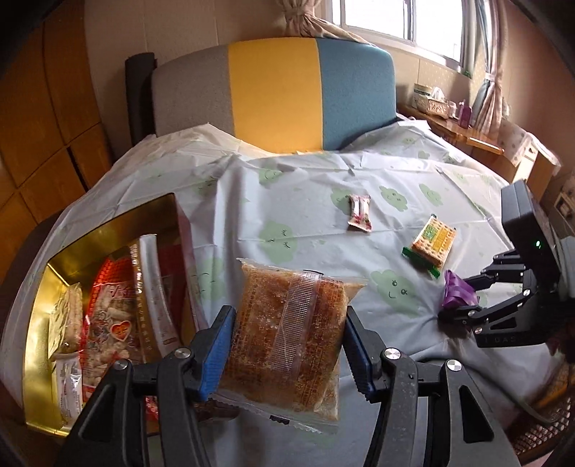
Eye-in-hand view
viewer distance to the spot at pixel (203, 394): 2.1 inches.
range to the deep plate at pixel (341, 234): Not in view.
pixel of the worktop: (251, 201)
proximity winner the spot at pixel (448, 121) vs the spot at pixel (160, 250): The spot at pixel (160, 250).
